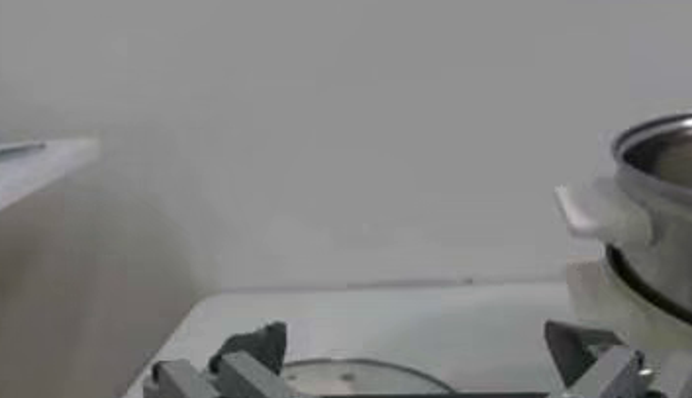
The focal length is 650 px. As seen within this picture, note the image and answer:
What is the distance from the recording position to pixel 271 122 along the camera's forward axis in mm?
724

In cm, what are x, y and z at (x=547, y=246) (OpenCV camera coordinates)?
(23.1, 5.4, 72.5)

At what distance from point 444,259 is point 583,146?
0.202 meters

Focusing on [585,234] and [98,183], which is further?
[98,183]

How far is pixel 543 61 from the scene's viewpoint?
0.664m

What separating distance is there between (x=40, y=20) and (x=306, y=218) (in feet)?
1.203

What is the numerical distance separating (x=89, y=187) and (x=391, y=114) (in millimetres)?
368

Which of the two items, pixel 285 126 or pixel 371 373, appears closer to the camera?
pixel 371 373

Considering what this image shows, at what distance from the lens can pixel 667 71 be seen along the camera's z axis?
65.0 cm

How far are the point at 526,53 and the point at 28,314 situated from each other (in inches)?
27.02

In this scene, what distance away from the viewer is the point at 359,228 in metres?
0.748

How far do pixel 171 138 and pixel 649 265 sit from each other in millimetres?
546

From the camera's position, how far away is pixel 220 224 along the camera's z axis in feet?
2.526

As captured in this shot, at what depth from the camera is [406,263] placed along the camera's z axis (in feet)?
2.475

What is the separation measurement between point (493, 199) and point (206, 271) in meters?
0.352

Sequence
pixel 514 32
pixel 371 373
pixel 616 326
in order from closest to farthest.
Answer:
pixel 616 326, pixel 371 373, pixel 514 32

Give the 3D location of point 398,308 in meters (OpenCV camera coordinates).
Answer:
(0.058, 0.119, 0.703)

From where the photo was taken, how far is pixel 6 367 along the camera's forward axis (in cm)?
87.0

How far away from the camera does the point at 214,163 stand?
0.747m

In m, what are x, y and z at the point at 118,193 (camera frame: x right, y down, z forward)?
(-0.267, -0.007, 0.774)

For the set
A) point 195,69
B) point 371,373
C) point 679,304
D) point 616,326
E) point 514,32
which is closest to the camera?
point 679,304

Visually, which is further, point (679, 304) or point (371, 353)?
point (371, 353)

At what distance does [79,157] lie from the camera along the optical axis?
627mm
